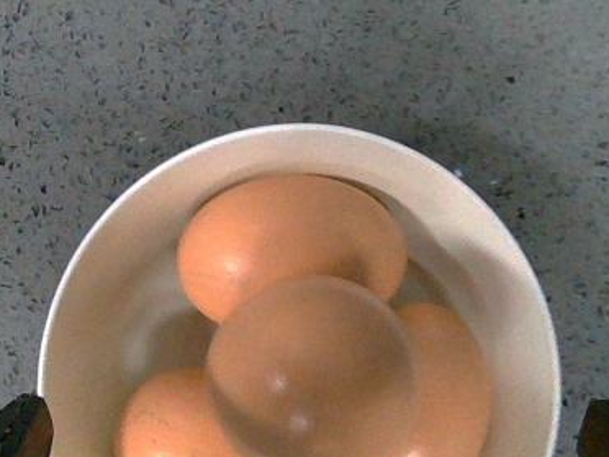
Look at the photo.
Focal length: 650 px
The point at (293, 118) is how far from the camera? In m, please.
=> 0.201 m
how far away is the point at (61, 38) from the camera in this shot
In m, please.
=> 0.195 m
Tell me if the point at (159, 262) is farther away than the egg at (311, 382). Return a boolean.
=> True
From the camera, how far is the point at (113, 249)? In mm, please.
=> 151 mm
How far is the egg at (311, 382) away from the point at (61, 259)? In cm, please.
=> 9.9 cm
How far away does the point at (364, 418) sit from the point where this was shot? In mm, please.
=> 122 mm
